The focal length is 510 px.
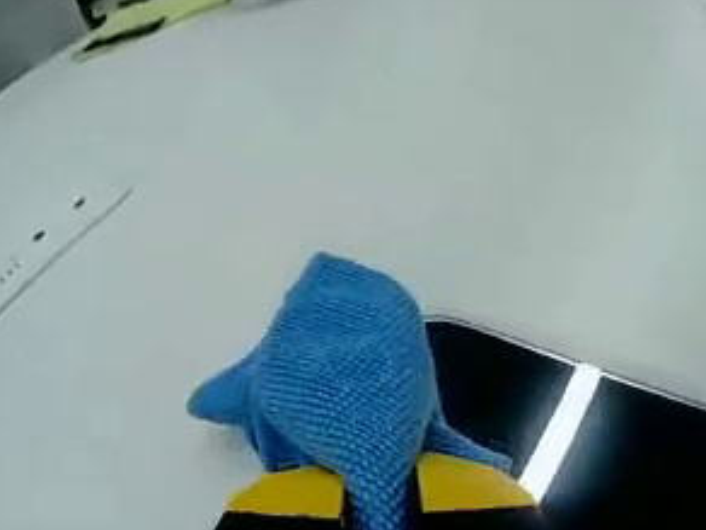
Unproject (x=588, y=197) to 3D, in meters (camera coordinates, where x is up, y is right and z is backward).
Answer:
(0.027, 0.097, -0.194)

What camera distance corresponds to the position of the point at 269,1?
1.790 ft

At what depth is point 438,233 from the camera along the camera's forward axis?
0.658ft

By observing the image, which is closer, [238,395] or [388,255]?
[238,395]

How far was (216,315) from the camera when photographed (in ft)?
0.648

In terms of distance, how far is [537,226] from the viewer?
7.47 inches

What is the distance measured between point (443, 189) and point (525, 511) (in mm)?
159

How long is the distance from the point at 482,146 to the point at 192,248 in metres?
0.146

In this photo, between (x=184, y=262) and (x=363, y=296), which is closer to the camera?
(x=363, y=296)

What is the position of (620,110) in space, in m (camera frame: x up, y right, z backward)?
(0.079, 0.139, -0.232)

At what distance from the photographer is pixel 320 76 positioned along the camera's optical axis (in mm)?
338

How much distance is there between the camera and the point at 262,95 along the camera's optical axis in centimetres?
33.7

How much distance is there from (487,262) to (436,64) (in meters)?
0.181

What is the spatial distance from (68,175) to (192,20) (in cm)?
34.5

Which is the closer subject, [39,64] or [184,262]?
[184,262]

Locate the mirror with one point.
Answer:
(675, 487)

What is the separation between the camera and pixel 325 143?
270 mm

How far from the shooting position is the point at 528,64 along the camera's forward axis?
0.941 feet
